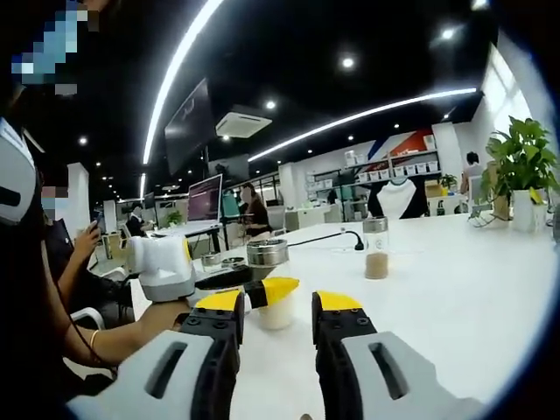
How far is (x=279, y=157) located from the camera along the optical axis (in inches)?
232.44

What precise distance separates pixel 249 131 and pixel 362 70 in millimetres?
2530

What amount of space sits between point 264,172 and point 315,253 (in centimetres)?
566.4

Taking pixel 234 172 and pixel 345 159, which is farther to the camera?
pixel 345 159

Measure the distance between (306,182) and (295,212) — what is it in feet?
8.072

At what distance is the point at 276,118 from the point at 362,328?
422.6 cm

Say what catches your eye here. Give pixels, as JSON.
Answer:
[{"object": "potted plant", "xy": [525, 166]}, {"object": "table", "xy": [455, 288]}]

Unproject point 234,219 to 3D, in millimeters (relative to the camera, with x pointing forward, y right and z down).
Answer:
(2030, -493, 103)

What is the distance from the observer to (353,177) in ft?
12.106

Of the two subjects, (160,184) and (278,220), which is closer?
(278,220)

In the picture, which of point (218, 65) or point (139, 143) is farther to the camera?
point (139, 143)

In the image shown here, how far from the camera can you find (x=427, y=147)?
10.947 feet

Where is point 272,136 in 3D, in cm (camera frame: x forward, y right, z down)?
(464.6, -14.9, -194.0)

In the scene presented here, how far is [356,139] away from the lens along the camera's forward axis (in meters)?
5.070

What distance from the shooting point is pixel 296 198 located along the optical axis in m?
5.975

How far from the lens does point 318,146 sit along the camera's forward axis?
5581 mm

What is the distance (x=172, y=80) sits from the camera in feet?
4.885

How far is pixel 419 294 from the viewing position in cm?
21.4
